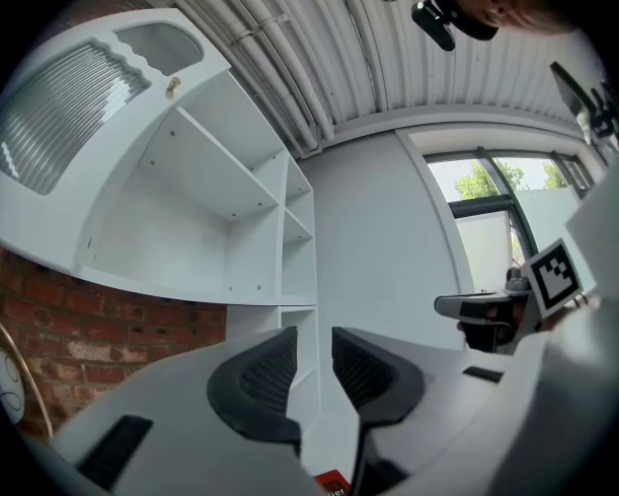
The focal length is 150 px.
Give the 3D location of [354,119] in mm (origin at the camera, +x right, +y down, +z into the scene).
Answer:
(445, -1322, 1259)

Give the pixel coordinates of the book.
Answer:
(333, 490)

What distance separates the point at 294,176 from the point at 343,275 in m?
0.675

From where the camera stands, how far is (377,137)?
4.071 ft

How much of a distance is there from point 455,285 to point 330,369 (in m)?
0.927

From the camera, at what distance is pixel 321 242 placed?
44.54 inches

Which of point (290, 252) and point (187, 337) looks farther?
point (290, 252)

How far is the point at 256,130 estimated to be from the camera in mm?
516

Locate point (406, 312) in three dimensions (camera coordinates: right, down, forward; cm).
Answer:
(56.5, 37.8, 75.4)

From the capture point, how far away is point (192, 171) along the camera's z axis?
33.3 centimetres

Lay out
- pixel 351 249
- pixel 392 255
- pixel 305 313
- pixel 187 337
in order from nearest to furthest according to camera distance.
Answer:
1. pixel 187 337
2. pixel 305 313
3. pixel 392 255
4. pixel 351 249

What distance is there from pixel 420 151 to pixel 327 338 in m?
1.958

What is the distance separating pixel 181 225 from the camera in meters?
0.394

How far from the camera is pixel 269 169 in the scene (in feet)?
1.979

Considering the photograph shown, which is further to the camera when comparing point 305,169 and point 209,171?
point 305,169

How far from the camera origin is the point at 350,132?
1.232 metres

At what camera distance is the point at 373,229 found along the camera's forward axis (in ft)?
3.270

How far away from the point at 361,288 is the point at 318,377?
22.23 inches
